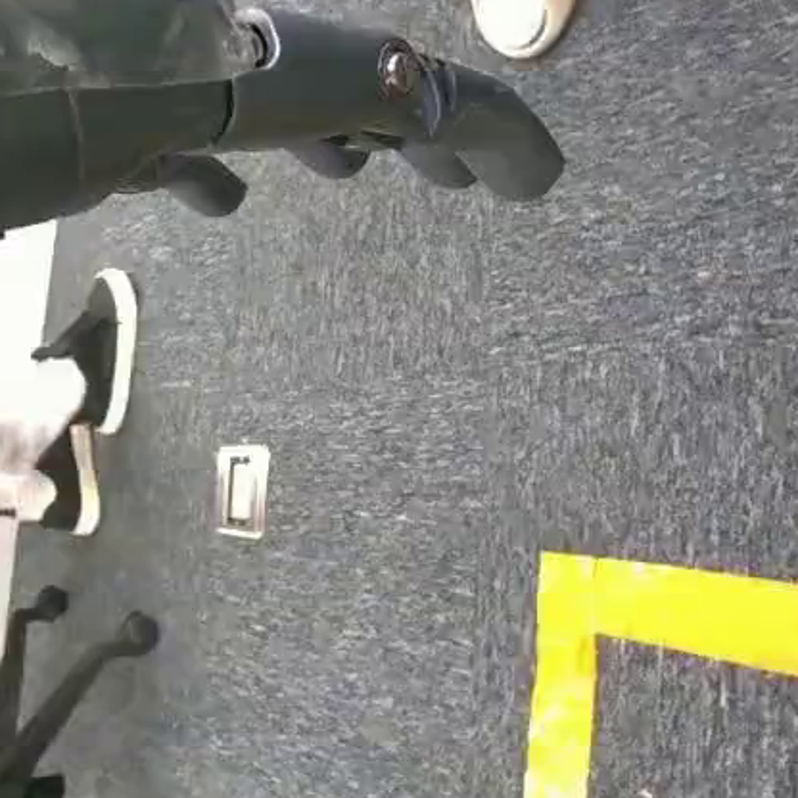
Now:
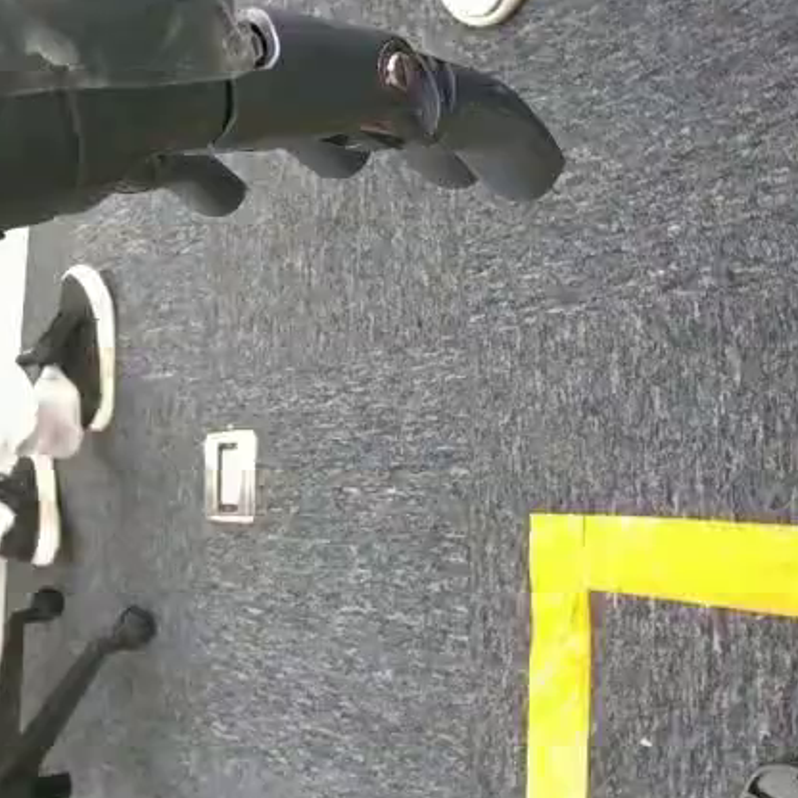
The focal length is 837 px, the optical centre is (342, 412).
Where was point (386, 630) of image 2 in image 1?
[389, 657]
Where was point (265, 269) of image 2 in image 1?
[288, 285]
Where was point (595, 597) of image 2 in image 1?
[602, 641]
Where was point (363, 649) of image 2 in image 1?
[364, 675]
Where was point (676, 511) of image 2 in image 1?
[689, 561]
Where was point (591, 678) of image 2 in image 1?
[594, 723]
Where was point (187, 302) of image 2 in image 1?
[208, 312]
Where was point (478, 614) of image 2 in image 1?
[482, 649]
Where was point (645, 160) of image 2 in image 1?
[677, 203]
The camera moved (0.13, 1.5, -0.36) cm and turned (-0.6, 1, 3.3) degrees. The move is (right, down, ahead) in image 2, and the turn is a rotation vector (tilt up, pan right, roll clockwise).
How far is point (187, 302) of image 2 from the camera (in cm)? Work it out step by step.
Match in image 1: (208, 312)
Lens distortion: small
With the camera's turn undone = (208, 312) rotated by (0.6, -1, -3.3) degrees = (187, 311)
Shift in y = 311 - 302 = 9 px, too small to triangulate
Depth ≈ 118.1 cm
